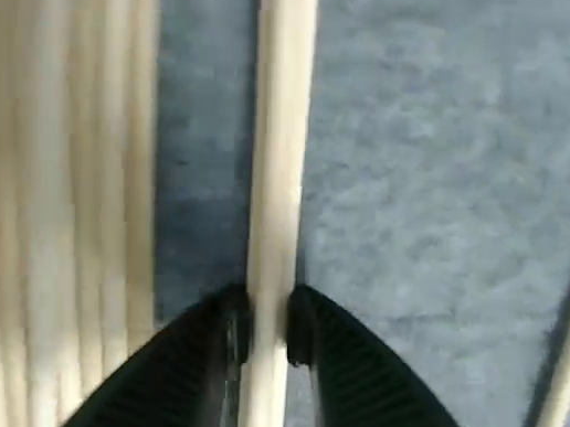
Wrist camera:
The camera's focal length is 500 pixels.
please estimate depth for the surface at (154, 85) 10.8 cm
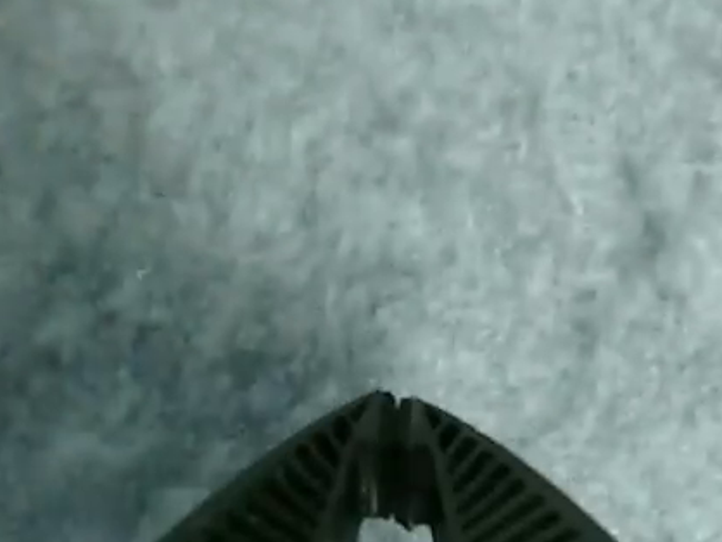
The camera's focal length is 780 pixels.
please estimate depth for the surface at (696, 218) 13.5 cm
